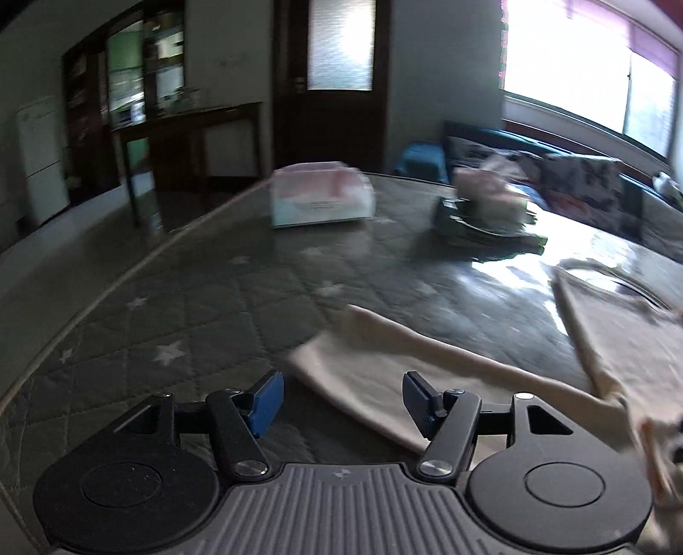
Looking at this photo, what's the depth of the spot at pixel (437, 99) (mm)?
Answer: 1703 mm
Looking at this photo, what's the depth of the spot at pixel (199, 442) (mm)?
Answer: 157 mm
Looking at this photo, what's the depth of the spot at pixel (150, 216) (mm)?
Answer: 2176 mm
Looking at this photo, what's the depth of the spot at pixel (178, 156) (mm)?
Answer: 2247 mm
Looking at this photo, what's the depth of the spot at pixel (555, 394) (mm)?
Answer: 176 mm
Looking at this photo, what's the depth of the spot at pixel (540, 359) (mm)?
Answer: 216 mm
